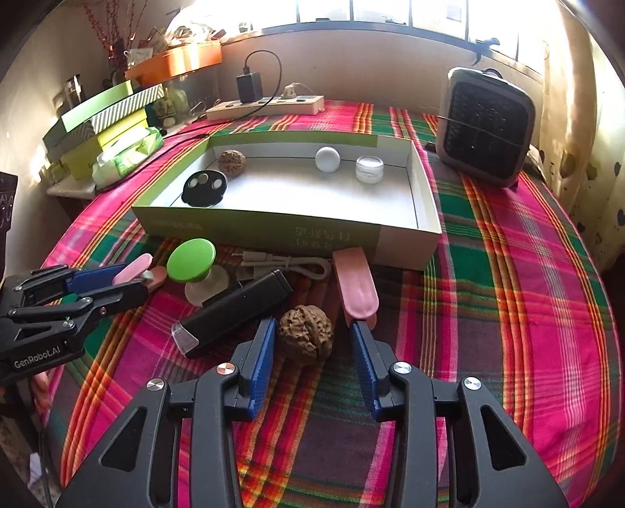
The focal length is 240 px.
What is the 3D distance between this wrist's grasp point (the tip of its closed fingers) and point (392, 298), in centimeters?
5.2

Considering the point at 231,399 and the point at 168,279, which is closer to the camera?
the point at 231,399

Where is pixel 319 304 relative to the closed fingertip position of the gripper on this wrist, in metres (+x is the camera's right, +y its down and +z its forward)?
(0.004, -0.011, 0.012)

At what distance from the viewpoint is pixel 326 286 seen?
0.149 meters

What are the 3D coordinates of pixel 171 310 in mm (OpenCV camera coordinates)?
(-95, 33, 142)

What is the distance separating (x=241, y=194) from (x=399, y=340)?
7.26 inches

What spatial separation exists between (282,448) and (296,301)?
85 millimetres

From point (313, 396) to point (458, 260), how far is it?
0.137m

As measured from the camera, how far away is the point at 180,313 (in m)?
0.140

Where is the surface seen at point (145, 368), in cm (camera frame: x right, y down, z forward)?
(-10.4, 6.7, 11.5)

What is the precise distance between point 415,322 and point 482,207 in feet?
0.528

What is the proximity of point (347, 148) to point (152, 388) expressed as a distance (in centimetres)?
25.7

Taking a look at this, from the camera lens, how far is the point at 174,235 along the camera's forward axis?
0.180 metres

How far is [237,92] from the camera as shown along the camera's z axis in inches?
21.43

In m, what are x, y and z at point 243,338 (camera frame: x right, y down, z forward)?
(-0.038, 0.044, 0.129)

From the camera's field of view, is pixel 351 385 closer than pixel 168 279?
Yes

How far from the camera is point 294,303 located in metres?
0.143

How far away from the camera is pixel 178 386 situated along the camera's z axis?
0.230 ft

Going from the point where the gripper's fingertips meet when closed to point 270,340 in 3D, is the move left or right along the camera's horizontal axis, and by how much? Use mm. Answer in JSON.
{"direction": "left", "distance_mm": 19}

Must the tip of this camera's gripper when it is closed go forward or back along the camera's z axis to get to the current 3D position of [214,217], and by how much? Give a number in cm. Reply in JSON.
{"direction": "forward", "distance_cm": 2.3}

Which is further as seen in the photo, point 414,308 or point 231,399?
point 414,308

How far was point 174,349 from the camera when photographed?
0.408ft

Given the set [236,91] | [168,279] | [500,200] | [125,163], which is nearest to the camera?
[168,279]

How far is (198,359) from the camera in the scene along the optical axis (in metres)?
0.120

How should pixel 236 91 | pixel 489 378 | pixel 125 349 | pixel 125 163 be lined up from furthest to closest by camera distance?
pixel 236 91 > pixel 125 163 > pixel 125 349 > pixel 489 378

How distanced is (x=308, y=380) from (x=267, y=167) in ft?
0.718

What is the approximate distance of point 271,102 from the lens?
391mm
